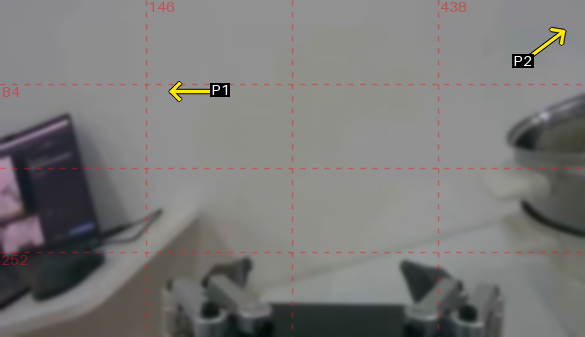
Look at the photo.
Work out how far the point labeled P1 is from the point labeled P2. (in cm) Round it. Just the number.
68
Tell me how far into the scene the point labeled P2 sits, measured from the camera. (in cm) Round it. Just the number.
61
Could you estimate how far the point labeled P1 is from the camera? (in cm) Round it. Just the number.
74
